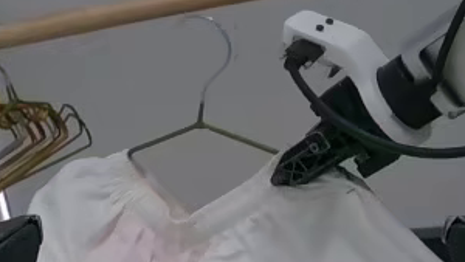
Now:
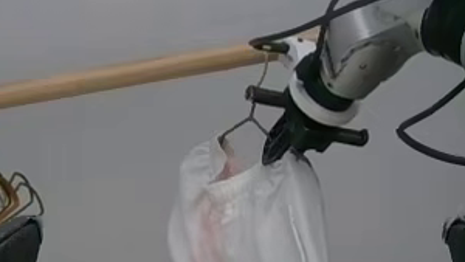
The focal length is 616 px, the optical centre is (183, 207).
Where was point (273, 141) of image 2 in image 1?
moved
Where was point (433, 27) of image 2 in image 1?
moved
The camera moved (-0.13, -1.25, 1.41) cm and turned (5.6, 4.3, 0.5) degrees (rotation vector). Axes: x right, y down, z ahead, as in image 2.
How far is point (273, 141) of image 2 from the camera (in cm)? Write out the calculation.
In image 1: it moved, so can't triangulate
Depth ≈ 57.5 cm
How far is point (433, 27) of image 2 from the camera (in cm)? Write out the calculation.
In image 1: it moved, so can't triangulate
Depth ≈ 41.9 cm
